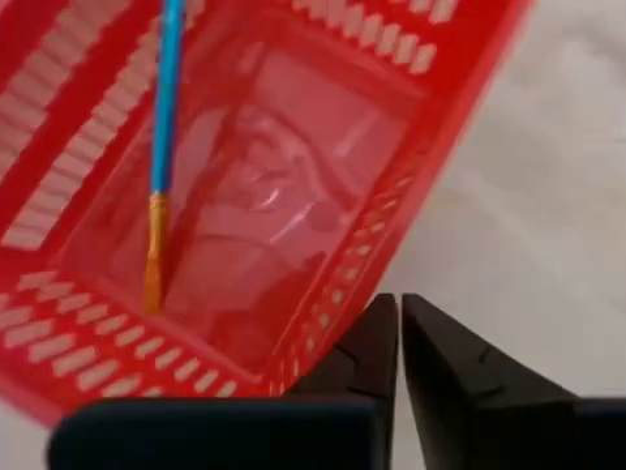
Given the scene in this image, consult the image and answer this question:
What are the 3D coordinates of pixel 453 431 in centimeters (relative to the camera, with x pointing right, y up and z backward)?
(2.2, -3.1, -6.4)

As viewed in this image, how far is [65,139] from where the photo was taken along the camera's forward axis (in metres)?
0.157

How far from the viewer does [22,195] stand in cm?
15.3

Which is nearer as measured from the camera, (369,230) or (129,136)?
(369,230)

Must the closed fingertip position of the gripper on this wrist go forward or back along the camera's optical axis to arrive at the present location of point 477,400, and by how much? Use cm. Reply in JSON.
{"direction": "back", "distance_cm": 5.2}

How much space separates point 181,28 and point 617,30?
0.557 ft

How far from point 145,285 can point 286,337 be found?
0.053 metres

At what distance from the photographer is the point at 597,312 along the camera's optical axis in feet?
0.471

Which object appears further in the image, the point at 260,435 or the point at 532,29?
the point at 532,29

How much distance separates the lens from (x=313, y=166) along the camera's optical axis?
6.15 inches

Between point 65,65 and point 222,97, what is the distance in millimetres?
50

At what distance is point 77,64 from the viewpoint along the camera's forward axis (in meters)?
0.150

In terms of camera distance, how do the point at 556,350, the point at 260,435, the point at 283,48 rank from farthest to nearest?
1. the point at 283,48
2. the point at 556,350
3. the point at 260,435

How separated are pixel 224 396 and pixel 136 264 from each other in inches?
2.23

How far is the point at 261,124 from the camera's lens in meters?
0.160

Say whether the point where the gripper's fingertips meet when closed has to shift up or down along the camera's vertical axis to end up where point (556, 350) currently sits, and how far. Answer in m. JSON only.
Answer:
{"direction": "down", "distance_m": 0.022}

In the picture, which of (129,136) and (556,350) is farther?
(129,136)

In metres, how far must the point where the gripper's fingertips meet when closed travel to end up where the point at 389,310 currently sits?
0.016

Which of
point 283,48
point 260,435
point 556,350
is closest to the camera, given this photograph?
point 260,435

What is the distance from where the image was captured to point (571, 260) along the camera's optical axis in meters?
0.147

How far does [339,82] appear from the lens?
0.160 m

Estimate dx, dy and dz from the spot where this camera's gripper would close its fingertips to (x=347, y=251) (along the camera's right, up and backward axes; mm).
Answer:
(-9, 13, -41)

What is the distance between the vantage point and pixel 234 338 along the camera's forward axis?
0.496ft

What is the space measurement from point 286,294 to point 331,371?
8.7 centimetres

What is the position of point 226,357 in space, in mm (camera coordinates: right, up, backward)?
(-30, -43, -151)

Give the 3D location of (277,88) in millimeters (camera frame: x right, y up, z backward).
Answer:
(-13, 55, -161)

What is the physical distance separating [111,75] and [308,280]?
0.103 m
